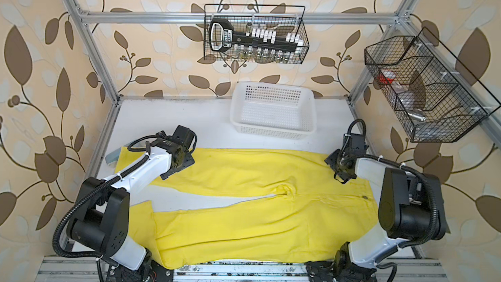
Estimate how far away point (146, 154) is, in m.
0.572
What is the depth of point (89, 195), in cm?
43.1
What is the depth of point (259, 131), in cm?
103.3
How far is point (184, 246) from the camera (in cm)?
79.4
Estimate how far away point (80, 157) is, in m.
0.979
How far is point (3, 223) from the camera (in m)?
0.636
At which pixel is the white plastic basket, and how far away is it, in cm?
(266, 109), 118.2 cm
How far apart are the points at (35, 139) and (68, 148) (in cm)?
16.8
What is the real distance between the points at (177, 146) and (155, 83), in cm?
62.9
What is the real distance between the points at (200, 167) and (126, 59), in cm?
58.0
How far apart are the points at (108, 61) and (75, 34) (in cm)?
17.6
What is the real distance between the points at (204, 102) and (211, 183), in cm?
43.2
